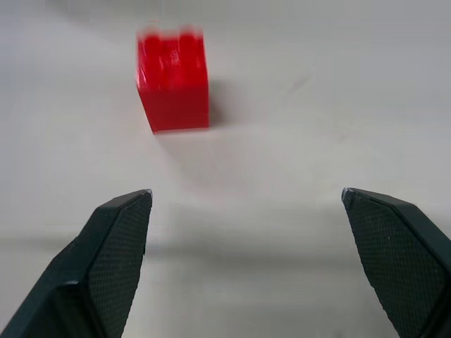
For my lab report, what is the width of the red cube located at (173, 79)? approx. 1.1 inches
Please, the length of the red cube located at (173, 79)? approx. 1.7 inches
